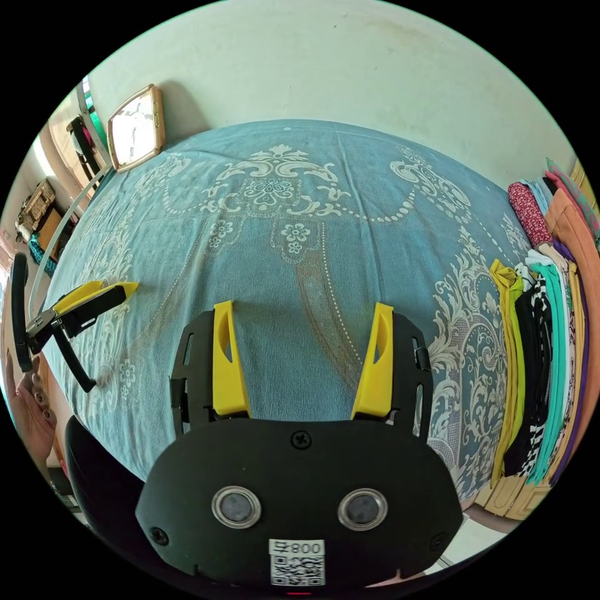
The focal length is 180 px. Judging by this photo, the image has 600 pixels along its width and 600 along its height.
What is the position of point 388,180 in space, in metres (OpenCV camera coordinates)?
(0.188, -0.263, 0.290)

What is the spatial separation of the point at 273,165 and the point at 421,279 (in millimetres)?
360

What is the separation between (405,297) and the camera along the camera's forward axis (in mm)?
198

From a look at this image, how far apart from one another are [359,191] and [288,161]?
17.6cm

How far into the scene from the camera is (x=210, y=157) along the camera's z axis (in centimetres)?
34.1

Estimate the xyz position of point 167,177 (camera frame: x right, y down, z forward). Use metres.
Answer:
(-0.375, -0.358, 0.331)

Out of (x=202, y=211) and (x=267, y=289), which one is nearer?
(x=267, y=289)

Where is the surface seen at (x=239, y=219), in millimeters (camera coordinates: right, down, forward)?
(-96, -134, 249)

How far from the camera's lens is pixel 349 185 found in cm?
27.7

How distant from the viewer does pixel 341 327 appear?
189 millimetres

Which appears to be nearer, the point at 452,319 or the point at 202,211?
the point at 452,319

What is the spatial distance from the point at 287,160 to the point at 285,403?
0.446m

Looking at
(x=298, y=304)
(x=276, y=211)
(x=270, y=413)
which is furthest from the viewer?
(x=276, y=211)

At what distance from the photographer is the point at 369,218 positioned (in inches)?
9.69

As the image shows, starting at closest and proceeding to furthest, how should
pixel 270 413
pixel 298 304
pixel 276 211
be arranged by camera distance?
1. pixel 270 413
2. pixel 298 304
3. pixel 276 211

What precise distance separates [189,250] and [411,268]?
327 millimetres

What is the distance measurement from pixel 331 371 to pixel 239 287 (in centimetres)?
14.5

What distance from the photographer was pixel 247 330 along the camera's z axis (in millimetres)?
190

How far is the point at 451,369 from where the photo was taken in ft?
0.525

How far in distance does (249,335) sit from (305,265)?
0.355 ft

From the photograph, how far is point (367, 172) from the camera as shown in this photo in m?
0.297

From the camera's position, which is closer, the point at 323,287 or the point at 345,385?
the point at 345,385

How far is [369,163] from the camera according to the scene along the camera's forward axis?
0.313 m
